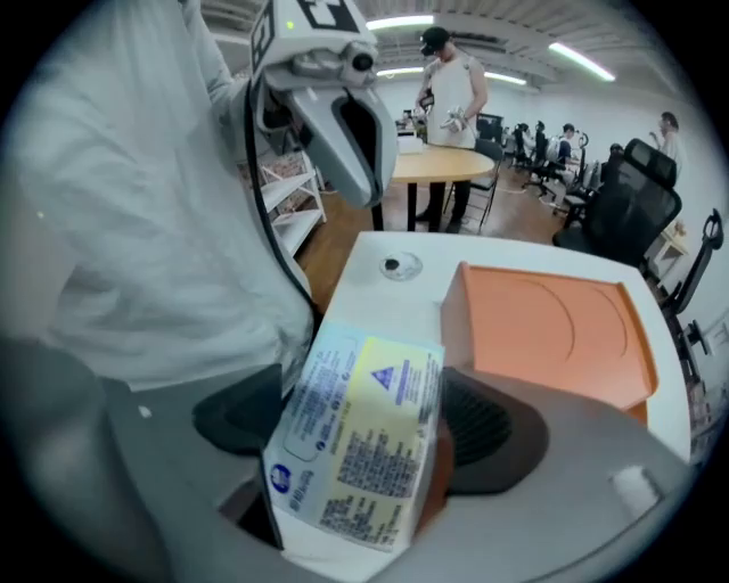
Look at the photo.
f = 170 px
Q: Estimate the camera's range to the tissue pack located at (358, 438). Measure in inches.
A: ~2.9 in
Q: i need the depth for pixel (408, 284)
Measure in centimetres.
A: ~23.0 cm
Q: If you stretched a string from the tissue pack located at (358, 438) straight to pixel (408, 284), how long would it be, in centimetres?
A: ~18.9 cm
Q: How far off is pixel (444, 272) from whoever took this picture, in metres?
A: ~0.233 m
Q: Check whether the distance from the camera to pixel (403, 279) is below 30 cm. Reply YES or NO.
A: YES
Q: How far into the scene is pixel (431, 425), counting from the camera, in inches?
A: ~2.9 in
